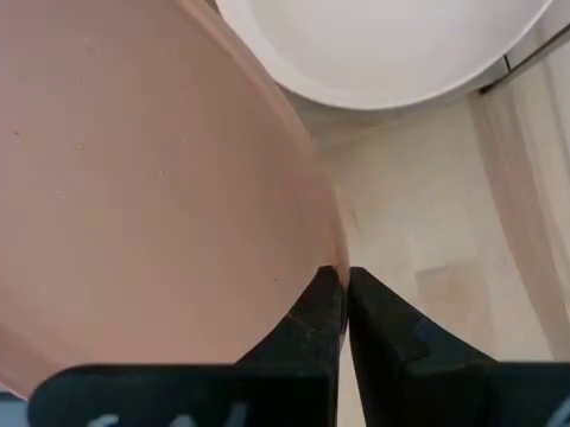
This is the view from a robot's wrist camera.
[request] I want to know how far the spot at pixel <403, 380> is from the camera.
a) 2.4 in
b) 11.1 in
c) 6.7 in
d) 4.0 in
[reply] a
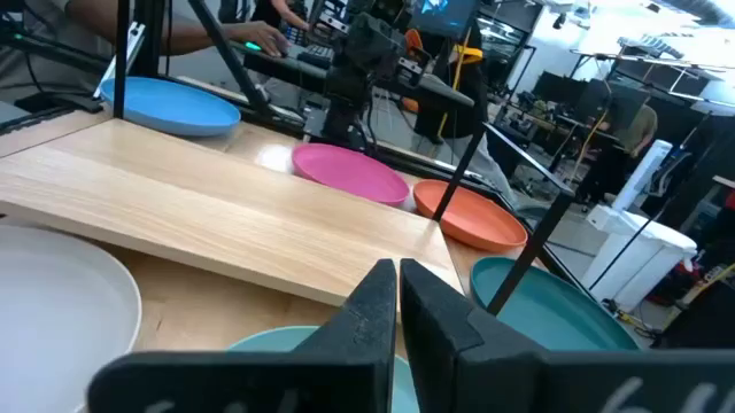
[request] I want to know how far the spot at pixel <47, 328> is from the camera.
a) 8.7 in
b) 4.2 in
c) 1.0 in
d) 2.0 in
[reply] a
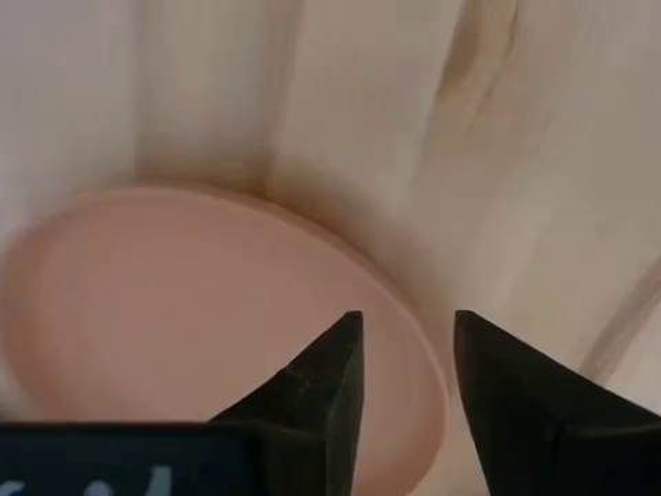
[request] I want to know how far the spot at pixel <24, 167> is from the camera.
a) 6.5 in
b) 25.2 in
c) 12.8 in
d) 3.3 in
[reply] a
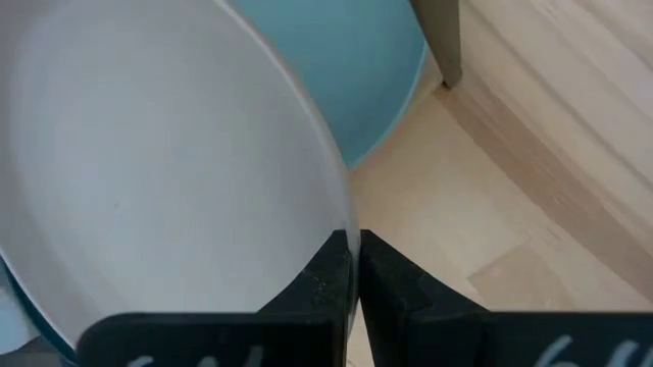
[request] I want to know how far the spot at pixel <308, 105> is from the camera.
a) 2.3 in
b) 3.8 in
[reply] b
